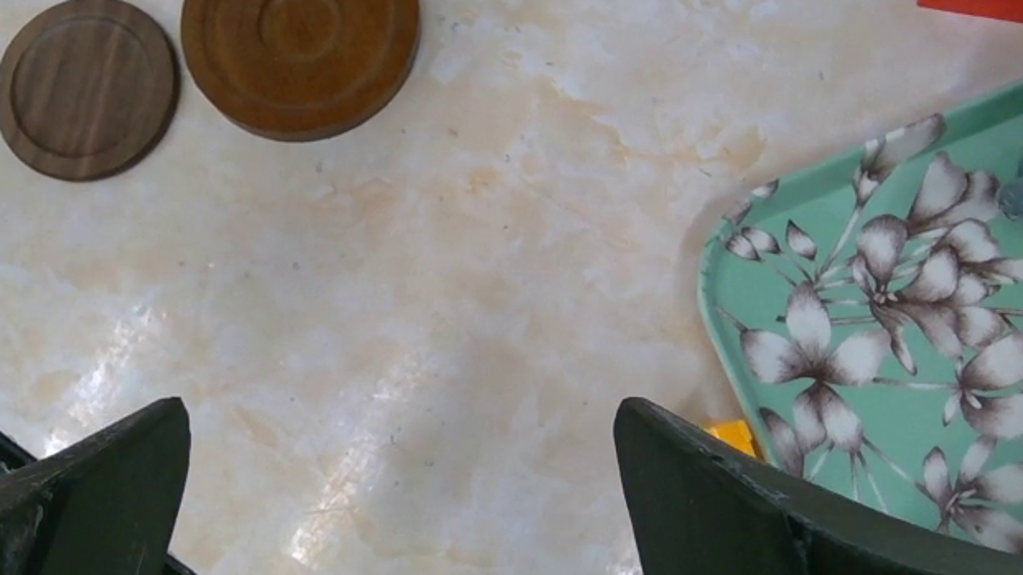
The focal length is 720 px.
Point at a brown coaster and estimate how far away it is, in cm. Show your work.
Pixel: (300, 7)
Opposite edges: (182, 27), (419, 27)
Apparent size = 419 - 182 = 237 px
Physical size ≈ 10.9 cm
Depth = focal length × physical size / apparent size = 720 × 10.9 / 237 = 33.1 cm
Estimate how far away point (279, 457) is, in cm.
30.6
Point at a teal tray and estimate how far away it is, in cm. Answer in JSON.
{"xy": [911, 320], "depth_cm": 28.4}
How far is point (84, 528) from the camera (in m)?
0.100
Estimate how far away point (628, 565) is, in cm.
28.7
